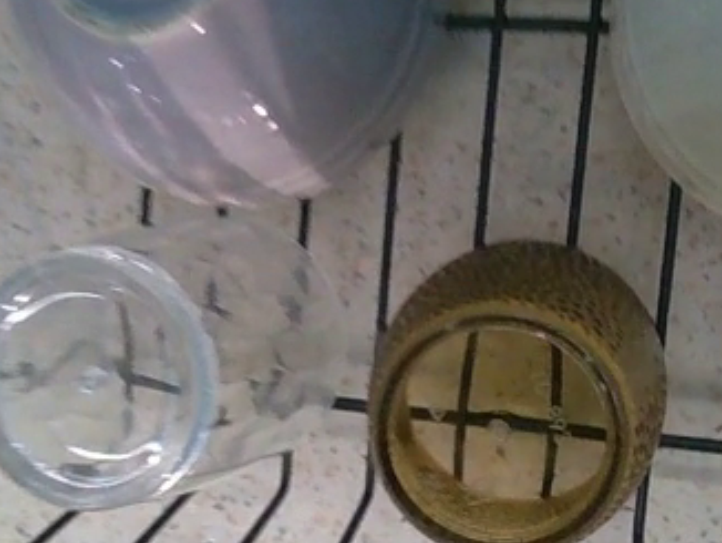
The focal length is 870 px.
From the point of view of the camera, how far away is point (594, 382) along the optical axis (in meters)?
0.156

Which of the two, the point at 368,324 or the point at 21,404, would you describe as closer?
the point at 21,404

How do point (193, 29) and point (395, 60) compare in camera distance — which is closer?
point (193, 29)

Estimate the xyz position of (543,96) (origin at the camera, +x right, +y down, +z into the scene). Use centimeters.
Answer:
(5.5, -5.2, 25.9)

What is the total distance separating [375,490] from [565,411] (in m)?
0.068

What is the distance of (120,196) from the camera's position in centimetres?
29.2

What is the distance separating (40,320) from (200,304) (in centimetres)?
3.4

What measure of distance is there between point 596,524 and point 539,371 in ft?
0.286

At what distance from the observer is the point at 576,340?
0.156 metres

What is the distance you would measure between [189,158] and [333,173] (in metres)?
0.039

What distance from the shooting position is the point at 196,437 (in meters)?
0.178

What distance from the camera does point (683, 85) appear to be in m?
0.190

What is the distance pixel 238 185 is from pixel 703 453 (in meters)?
0.153

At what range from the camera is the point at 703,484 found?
24.8 cm

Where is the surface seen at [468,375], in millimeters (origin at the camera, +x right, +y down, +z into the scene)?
(31, 30, 246)

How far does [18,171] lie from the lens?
300 mm

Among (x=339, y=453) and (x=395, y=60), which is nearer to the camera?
(x=395, y=60)

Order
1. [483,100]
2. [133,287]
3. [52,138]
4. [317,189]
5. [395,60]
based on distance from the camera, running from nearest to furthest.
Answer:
[133,287], [395,60], [317,189], [483,100], [52,138]

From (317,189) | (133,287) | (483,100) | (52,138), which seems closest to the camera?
(133,287)

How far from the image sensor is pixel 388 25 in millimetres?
209

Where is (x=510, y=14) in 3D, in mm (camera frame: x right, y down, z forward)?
(45, -76, 261)

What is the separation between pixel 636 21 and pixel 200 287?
0.117 meters

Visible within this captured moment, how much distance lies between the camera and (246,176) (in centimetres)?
21.9
